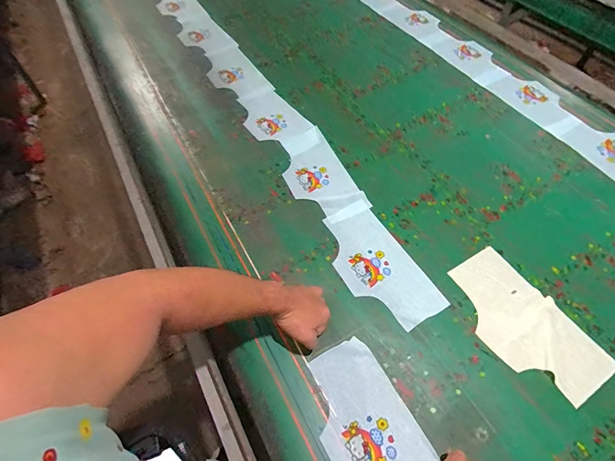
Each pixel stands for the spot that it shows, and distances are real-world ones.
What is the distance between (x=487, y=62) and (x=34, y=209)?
2.20 m

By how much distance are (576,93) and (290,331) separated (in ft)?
3.61

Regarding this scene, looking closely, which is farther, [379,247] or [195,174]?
[195,174]

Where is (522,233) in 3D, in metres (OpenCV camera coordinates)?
(0.478, 0.007, 0.762)

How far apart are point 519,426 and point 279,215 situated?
23.63 inches

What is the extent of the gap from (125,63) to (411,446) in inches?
49.74

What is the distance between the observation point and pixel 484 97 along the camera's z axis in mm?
995

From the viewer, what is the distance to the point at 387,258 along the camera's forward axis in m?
0.74

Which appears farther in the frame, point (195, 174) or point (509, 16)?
point (509, 16)

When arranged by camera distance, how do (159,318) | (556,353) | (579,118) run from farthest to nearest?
(579,118)
(556,353)
(159,318)

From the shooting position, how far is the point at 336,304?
689 millimetres

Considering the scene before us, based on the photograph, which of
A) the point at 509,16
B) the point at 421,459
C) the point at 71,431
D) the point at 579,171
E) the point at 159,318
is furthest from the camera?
the point at 509,16

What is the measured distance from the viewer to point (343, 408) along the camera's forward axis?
1.934 feet

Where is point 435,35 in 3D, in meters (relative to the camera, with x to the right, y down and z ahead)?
(0.433, -0.658, 1.157)

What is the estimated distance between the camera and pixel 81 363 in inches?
10.63

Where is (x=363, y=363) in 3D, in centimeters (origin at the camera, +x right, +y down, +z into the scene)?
(10.2, 24.3, 62.7)

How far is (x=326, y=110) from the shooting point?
41.05 inches

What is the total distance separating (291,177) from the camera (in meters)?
0.86

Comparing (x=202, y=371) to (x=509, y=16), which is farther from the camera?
(x=509, y=16)

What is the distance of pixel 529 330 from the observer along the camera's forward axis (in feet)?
2.11

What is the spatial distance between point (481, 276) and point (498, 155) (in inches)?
14.45

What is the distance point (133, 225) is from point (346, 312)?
154.2 cm

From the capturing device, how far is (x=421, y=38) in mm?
1133
